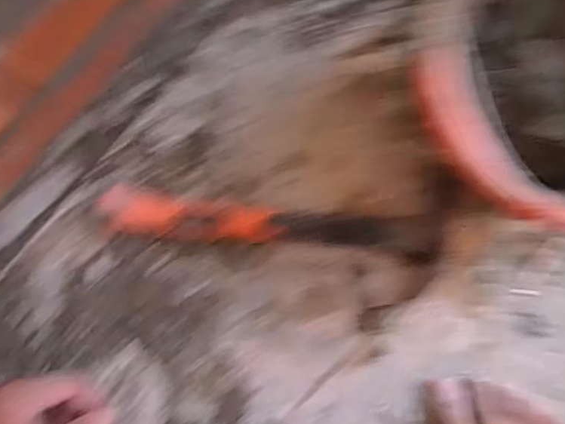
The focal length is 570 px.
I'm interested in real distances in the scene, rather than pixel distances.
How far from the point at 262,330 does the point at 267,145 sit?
17.0 centimetres

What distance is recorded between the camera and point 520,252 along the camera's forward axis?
0.488 meters

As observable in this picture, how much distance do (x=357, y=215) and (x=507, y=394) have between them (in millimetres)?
192

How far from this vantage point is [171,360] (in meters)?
0.519

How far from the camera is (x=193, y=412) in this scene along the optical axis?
1.697ft

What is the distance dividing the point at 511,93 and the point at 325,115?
0.519 ft

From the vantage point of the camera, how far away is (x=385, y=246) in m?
0.507

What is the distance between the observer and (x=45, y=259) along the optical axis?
1.781 feet

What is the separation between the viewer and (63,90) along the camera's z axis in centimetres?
52.6

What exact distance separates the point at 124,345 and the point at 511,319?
13.69 inches

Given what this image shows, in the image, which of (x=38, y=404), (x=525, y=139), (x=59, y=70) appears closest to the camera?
(x=38, y=404)

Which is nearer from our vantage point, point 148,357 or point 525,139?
point 525,139

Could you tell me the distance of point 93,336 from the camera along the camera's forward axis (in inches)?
20.79

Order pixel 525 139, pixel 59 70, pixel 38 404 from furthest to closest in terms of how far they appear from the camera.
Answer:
pixel 59 70 > pixel 525 139 > pixel 38 404

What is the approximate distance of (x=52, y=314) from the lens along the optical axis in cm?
53.8

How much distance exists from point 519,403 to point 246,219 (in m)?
0.277

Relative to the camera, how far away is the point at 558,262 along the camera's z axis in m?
0.486

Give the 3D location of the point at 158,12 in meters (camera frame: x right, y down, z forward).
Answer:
(-0.119, -0.191, 0.546)

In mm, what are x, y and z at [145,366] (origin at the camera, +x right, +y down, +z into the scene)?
(-129, 145, 527)

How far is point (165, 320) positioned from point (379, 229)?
21.3 cm

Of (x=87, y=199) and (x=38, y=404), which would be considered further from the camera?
(x=87, y=199)

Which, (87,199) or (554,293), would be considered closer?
(554,293)

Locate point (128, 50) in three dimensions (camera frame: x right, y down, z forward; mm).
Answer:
(-150, -156, 550)
